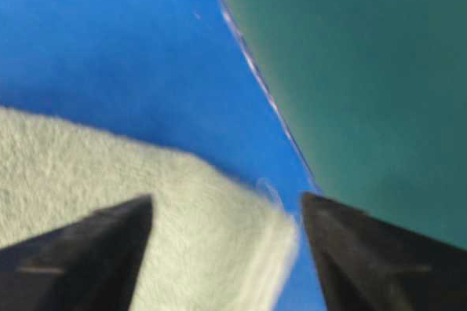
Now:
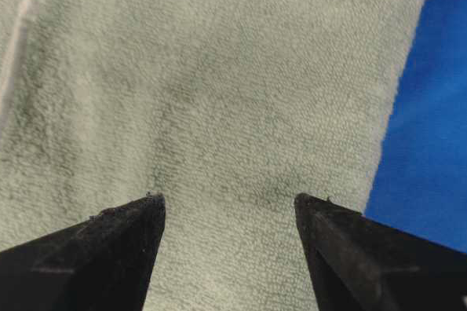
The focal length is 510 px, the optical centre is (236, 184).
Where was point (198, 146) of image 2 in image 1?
out of view
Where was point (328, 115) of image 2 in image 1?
out of view
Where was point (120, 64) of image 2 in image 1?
out of view
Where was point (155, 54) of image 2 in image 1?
out of view
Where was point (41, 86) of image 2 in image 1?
out of view
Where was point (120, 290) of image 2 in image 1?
on the gripper
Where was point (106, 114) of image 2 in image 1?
out of view
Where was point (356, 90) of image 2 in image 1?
out of view
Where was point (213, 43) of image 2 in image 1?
out of view
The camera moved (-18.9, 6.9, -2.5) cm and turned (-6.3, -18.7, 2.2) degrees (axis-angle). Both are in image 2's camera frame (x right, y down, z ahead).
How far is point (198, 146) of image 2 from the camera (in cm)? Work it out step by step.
Same point in image 1: out of view, so can't triangulate
Estimated depth ≈ 23.5 cm
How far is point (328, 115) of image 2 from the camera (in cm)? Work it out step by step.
Same point in image 1: out of view, so can't triangulate
Estimated depth ≈ 22.8 cm
